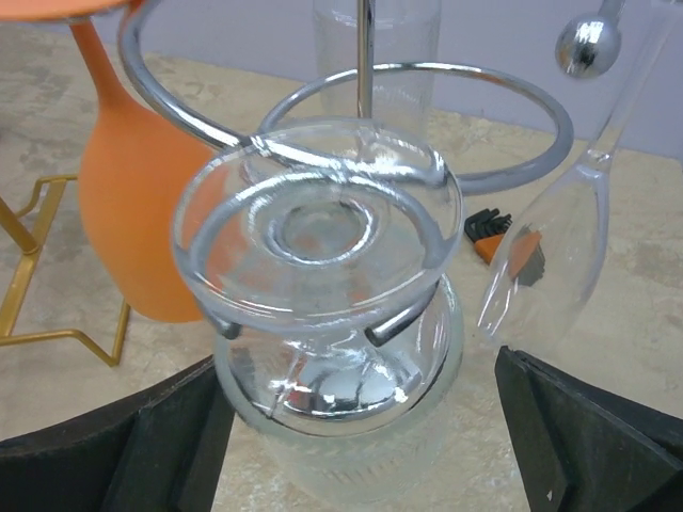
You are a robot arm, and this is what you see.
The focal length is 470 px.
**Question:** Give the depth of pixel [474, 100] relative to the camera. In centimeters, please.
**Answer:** ~48.2 cm

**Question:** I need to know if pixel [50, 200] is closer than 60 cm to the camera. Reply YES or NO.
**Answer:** YES

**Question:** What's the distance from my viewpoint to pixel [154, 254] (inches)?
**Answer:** ~9.2 in

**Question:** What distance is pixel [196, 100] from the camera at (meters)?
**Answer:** ~0.521 m

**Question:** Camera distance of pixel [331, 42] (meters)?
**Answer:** ~0.474 m

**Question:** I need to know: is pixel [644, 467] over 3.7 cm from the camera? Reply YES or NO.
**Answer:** YES

